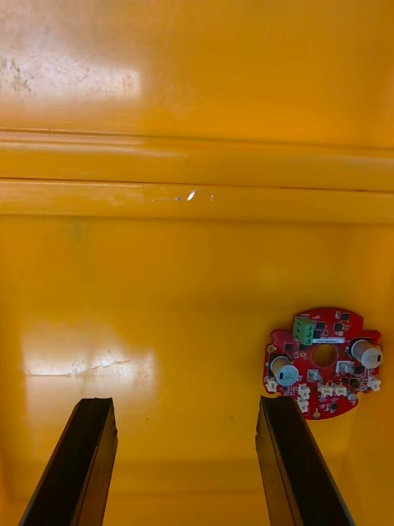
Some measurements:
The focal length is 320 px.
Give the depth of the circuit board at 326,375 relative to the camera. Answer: 244 mm
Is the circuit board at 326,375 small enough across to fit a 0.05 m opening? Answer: nope
